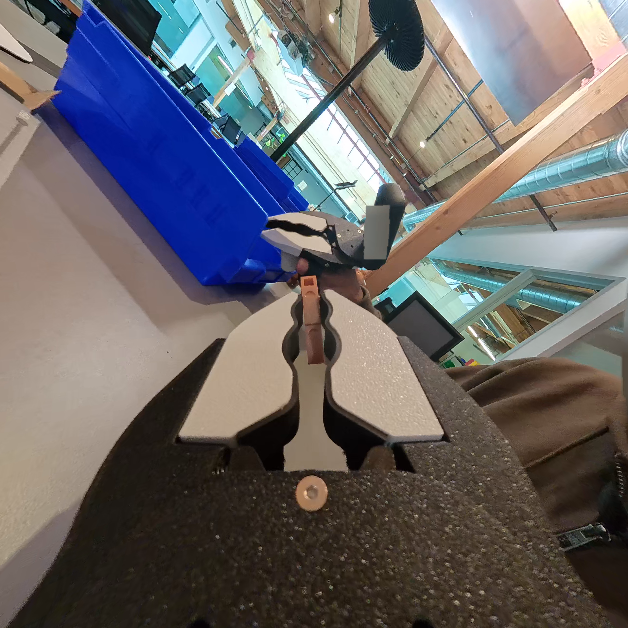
Prompt: What is the distance between the camera and the point at (444, 325)? (Unit: mm) Digits only.
Response: 982

Prompt: 100 mm — is the point at (595, 498) closer than that to the camera?
Response: No

Prompt: How far does the camera sit from the point at (569, 410)? (Unit: mm) Digits only.
Response: 280

Prompt: Work out which of the point at (573, 1) and the point at (21, 575) is closer to the camera.
Response: point at (21, 575)

